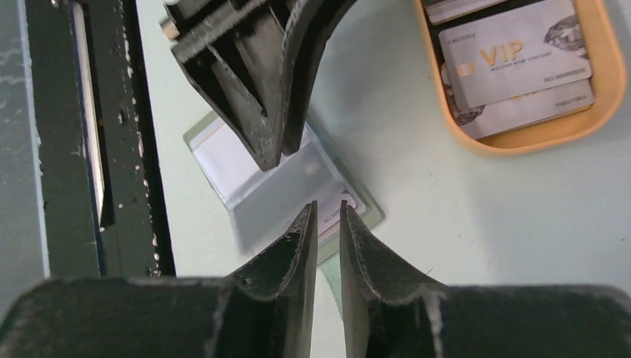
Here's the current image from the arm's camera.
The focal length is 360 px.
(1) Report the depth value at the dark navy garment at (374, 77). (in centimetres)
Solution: Not in the image.
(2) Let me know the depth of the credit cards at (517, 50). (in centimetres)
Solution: 23.1 centimetres.
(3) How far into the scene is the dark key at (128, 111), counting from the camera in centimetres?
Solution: Not in frame.
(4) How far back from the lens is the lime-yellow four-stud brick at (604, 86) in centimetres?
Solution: No lime-yellow four-stud brick in view.
